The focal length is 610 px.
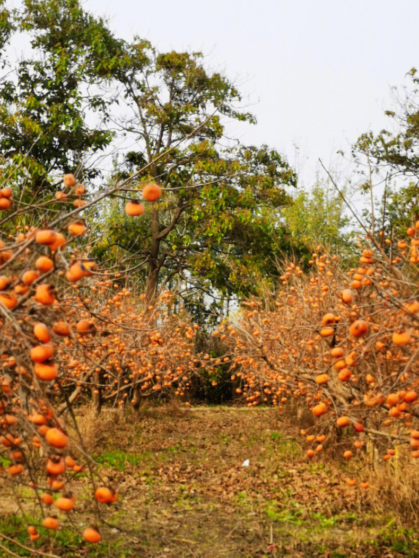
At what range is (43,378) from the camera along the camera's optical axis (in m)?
1.58

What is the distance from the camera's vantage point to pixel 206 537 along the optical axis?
641 cm

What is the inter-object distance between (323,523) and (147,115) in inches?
544

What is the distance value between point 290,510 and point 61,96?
40.2 ft

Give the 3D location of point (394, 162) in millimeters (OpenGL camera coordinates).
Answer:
(4163, 2626, -13877)

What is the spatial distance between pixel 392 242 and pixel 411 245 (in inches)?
48.3

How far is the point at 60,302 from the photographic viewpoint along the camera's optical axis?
7.98 ft

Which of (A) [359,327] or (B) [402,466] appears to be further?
(B) [402,466]

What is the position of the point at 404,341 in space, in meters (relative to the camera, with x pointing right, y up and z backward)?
(0.81, -0.26, -2.59)

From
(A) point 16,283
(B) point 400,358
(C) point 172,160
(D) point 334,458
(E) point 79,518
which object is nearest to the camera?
(A) point 16,283

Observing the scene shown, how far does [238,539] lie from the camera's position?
249 inches

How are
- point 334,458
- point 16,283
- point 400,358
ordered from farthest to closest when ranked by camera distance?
point 334,458 → point 400,358 → point 16,283

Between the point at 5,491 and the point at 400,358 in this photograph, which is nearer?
the point at 400,358

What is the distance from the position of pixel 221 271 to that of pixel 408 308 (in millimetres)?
13897

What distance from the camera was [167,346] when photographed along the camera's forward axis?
12.6m

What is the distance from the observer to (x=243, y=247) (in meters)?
17.0

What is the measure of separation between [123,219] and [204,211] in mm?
3507

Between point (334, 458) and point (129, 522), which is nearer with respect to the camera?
point (129, 522)

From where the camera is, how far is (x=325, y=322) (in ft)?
9.76

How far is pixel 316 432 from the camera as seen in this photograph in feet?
31.3

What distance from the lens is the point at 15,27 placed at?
15147 mm

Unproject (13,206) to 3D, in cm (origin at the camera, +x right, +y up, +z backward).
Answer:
(-280, 103, -856)

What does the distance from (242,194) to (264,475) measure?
335 inches
